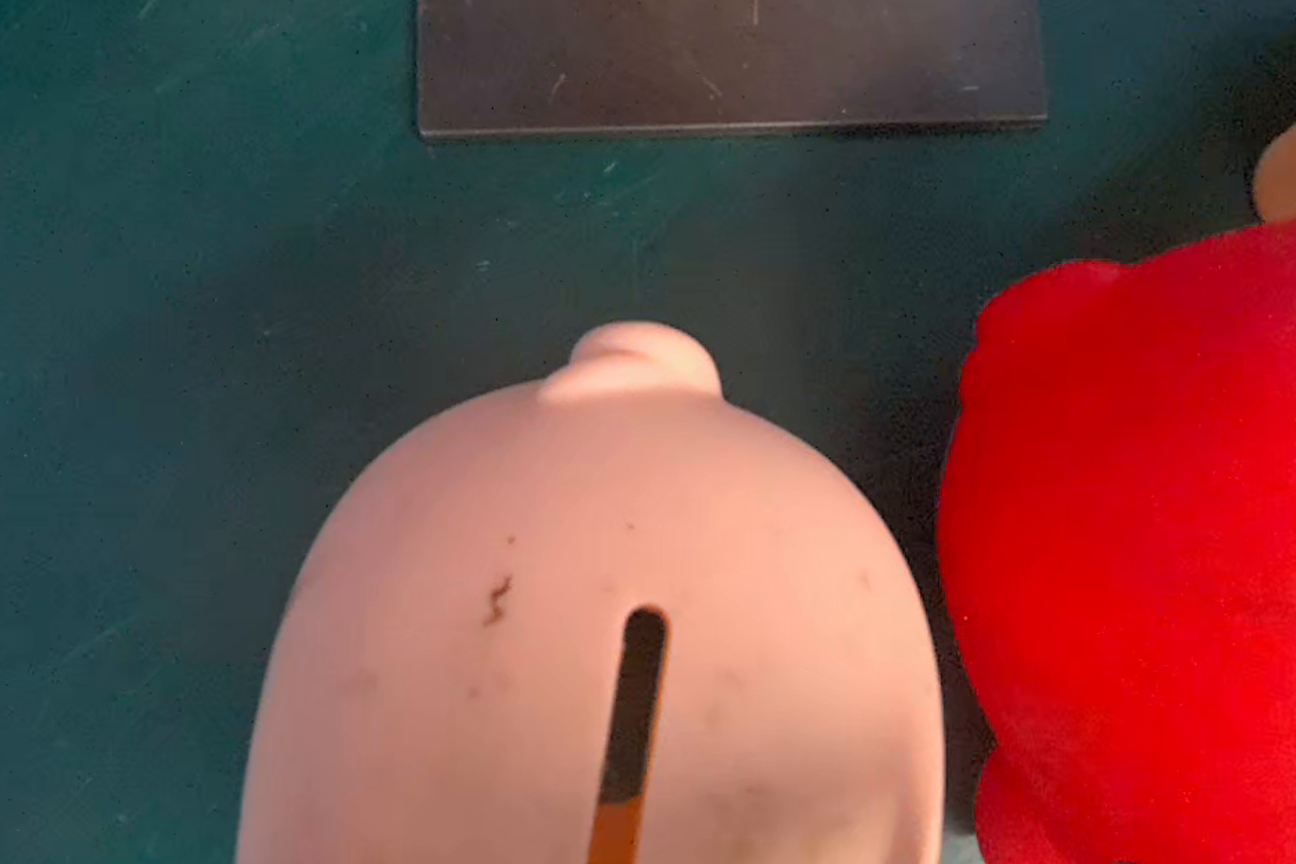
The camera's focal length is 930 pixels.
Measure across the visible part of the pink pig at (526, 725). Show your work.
Real span: about 8.0 cm
Edge pixels: (256, 725), (938, 725)
Span in the image = 938 - 256 = 682 px
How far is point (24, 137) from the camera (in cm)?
21.0
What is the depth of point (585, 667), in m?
0.099
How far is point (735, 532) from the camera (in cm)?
10.8
